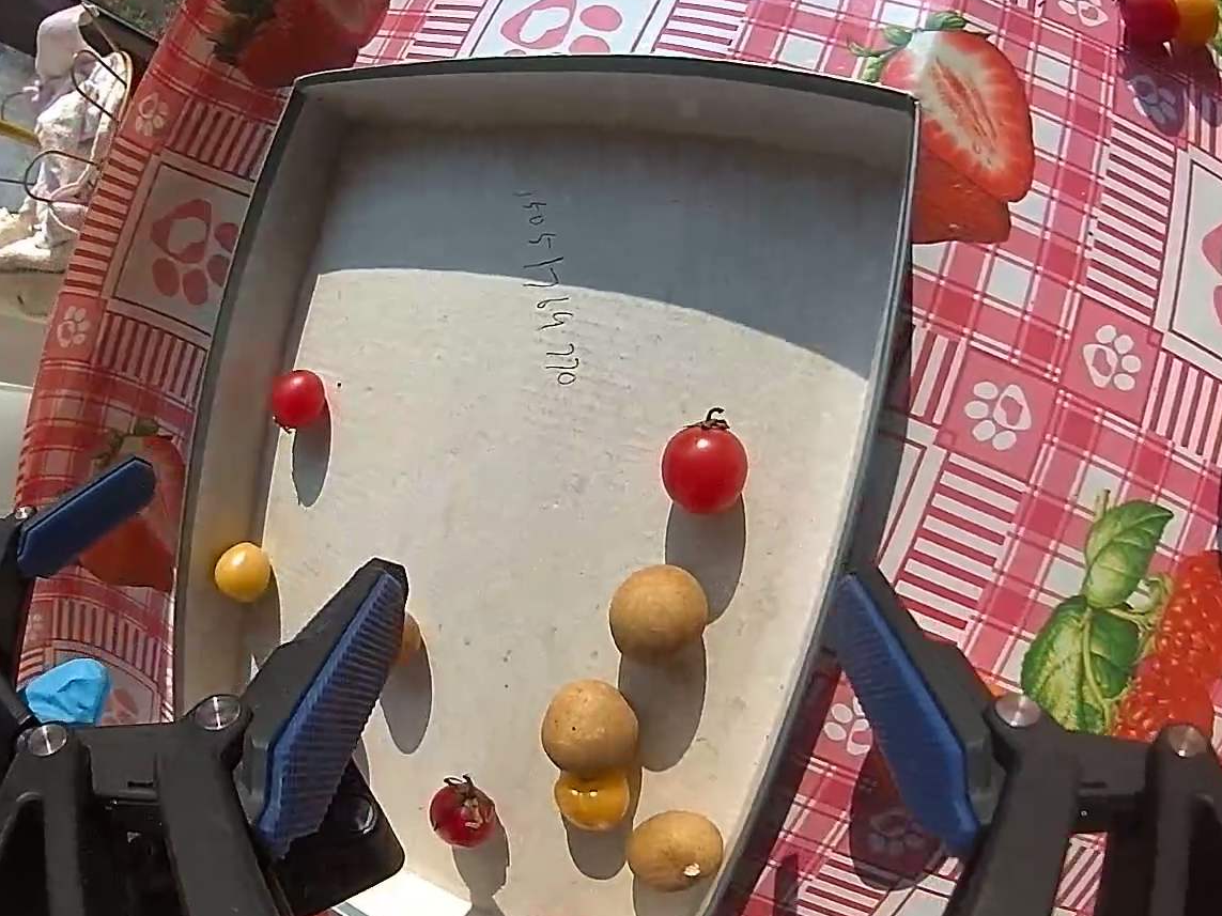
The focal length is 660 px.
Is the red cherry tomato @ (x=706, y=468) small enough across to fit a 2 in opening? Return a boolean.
True
